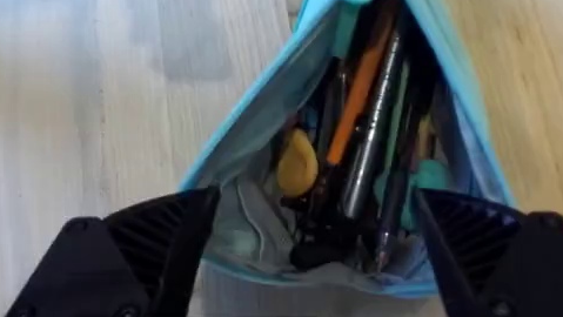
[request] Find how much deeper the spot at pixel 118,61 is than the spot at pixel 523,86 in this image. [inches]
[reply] About 2.0 in.
